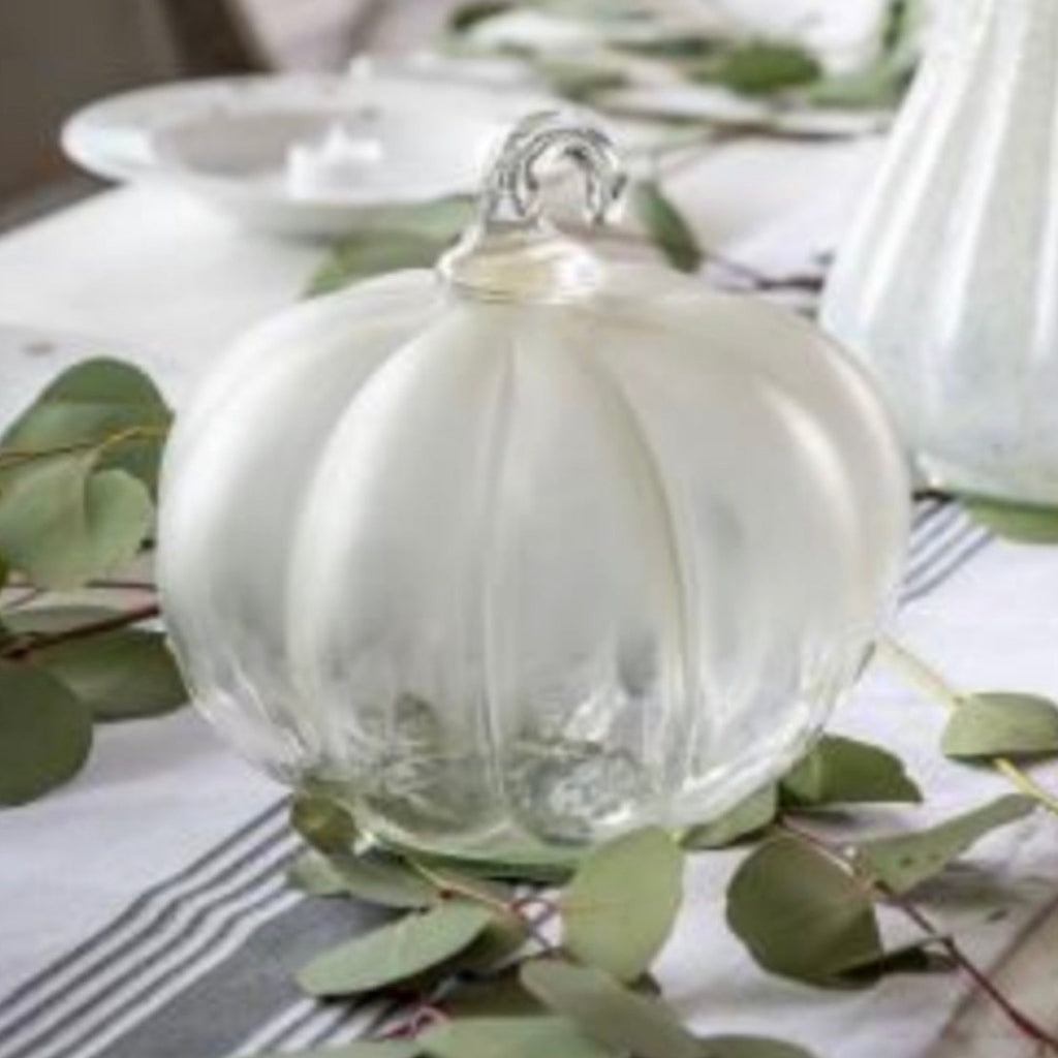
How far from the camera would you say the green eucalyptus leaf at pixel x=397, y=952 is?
Looks like 96 cm.

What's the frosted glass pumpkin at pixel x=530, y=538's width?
It measures about 16 cm.

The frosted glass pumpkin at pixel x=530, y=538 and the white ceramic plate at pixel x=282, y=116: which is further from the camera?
My answer is the white ceramic plate.

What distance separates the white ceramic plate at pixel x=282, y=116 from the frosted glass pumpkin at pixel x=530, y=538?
About 78 cm, straight-line.

